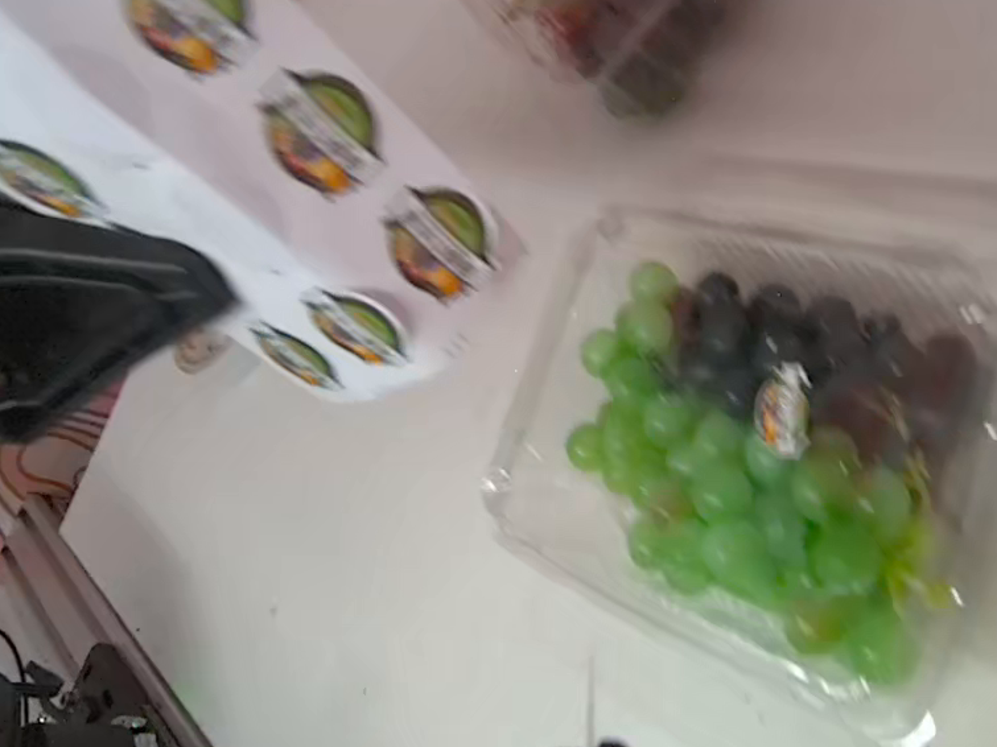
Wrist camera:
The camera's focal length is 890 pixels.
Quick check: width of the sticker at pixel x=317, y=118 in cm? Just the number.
1.9

